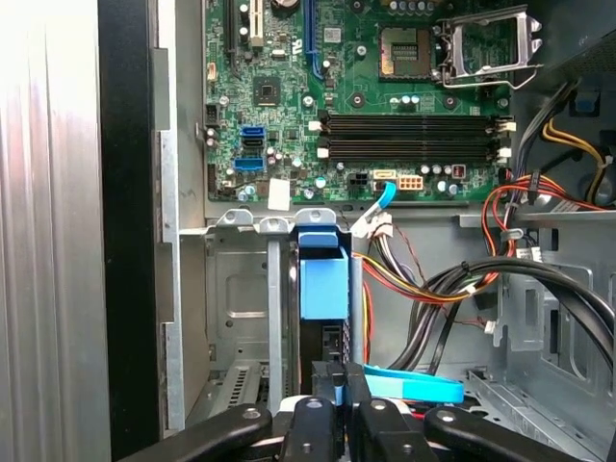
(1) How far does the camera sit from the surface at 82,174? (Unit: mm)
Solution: approximately 318 mm
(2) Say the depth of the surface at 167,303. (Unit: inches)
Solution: approximately 6.0 in
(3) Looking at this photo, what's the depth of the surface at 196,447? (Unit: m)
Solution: approximately 0.093 m
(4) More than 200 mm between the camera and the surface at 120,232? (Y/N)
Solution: N
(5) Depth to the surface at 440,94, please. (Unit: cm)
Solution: approximately 30.7 cm
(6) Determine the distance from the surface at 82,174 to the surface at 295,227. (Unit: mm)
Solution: approximately 244 mm
